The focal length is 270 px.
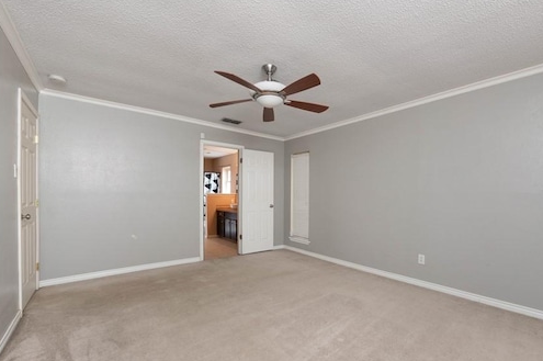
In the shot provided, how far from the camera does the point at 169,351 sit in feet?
6.84

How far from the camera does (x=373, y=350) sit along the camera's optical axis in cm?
194

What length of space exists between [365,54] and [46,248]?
4498 mm

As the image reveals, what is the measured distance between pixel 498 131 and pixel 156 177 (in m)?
4.79

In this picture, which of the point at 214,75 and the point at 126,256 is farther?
the point at 126,256

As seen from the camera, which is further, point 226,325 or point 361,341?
point 226,325

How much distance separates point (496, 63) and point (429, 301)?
2616 millimetres

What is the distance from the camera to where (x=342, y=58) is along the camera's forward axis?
8.37 ft

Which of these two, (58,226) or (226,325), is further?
(58,226)

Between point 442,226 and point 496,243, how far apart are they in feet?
1.93

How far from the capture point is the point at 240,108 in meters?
4.09

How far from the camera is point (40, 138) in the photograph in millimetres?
3802

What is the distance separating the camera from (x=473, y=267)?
9.22 feet

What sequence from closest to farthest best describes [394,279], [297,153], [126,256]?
[394,279]
[126,256]
[297,153]

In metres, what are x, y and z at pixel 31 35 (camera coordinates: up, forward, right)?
(1.20, 2.55, -1.97)

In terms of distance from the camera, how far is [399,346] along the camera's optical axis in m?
1.98

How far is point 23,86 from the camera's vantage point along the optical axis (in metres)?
3.02

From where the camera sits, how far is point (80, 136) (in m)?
4.06

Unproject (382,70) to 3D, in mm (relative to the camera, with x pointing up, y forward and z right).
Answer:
(1149, 2738, 1186)

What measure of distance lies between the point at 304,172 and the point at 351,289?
2802 millimetres

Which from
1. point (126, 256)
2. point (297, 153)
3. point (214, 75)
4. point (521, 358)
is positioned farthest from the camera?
point (297, 153)

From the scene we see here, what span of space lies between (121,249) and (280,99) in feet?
11.1

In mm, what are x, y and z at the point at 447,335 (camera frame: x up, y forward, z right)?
(-1363, 2091, 1553)
